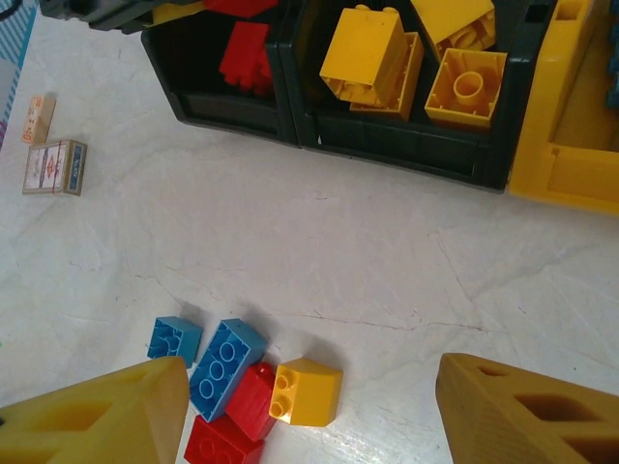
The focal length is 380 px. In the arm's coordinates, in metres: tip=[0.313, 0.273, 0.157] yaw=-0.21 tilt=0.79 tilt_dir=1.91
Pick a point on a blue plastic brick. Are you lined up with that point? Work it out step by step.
Blue plastic brick: at (235, 347)
Spot straight below the gripper: (427, 336)
Offset right in the picture ≈ -0.123 m
Offset up in the picture ≈ -0.009 m
Picture right, in the arm's axes = (cos(yaw), sin(yaw)) = (cos(-0.21), sin(-0.21)) = (0.978, -0.208)
Picture up, in the arm's axes = (-sin(yaw), cos(yaw)) = (0.208, 0.978)
Move = offset right * picture right + offset up * picture up = -0.123 * (0.978, -0.208) + (-0.009) * (0.208, 0.978) = (-0.122, 0.017) m
Target = tip + move = (0.313, 0.273) + (-0.122, 0.017) = (0.191, 0.290) m
Distance to move = sqrt((-0.122)^2 + 0.017^2) = 0.123 m
Lined up (within 0.02 m)? 0.123 >= 0.02, so no
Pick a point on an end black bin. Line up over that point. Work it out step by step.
End black bin: at (467, 157)
Spot straight below the gripper: (427, 336)
Offset right in the picture ≈ 0.034 m
Offset up in the picture ≈ 0.087 m
Picture right, in the arm's axes = (cos(yaw), sin(yaw)) = (cos(-0.21), sin(-0.21)) = (0.978, -0.208)
Picture up, in the arm's axes = (-sin(yaw), cos(yaw)) = (0.208, 0.978)
Move = offset right * picture right + offset up * picture up = 0.034 * (0.978, -0.208) + 0.087 * (0.208, 0.978) = (0.051, 0.078) m
Target = tip + move = (0.313, 0.273) + (0.051, 0.078) = (0.364, 0.351) m
Distance to move = sqrt(0.051^2 + 0.078^2) = 0.093 m
Lined up to begin with (within 0.02 m)? 0.093 >= 0.02, so no
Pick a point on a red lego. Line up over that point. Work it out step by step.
Red lego: at (250, 401)
Spot straight below the gripper: (427, 336)
Offset right in the picture ≈ -0.115 m
Offset up in the picture ≈ -0.044 m
Picture right, in the arm's axes = (cos(yaw), sin(yaw)) = (cos(-0.21), sin(-0.21)) = (0.978, -0.208)
Picture up, in the arm's axes = (-sin(yaw), cos(yaw)) = (0.208, 0.978)
Move = offset right * picture right + offset up * picture up = -0.115 * (0.978, -0.208) + (-0.044) * (0.208, 0.978) = (-0.122, -0.019) m
Target = tip + move = (0.313, 0.273) + (-0.122, -0.019) = (0.191, 0.254) m
Distance to move = sqrt((-0.122)^2 + (-0.019)^2) = 0.123 m
Lined up to begin with (within 0.02 m)? 0.123 >= 0.02, so no
